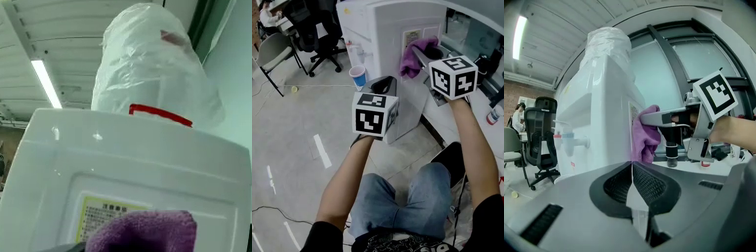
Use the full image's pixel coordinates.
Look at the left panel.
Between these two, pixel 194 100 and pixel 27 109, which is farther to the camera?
pixel 27 109

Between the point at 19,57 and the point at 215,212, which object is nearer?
the point at 215,212

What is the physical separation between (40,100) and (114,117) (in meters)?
3.67

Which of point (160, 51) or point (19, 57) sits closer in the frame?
point (160, 51)

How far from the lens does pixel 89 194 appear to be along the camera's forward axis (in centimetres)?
11.8

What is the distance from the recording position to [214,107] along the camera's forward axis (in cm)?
25.9

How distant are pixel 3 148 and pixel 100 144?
4638mm

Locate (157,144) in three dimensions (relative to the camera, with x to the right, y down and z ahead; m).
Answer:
(0.032, 0.019, 0.152)

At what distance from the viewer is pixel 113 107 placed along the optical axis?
0.26 m

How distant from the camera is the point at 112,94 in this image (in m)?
0.27

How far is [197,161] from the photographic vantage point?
0.15 metres

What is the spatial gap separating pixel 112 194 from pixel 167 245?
0.218 ft

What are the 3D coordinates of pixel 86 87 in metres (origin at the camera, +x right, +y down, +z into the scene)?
(-0.739, -0.767, 2.872)

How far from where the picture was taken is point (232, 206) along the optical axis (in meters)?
0.13

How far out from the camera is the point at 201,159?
0.489ft

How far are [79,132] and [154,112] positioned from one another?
128 millimetres

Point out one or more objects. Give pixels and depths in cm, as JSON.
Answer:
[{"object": "yellow label", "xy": [107, 209], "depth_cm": 11.3}]

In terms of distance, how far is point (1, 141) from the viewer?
339.6 centimetres
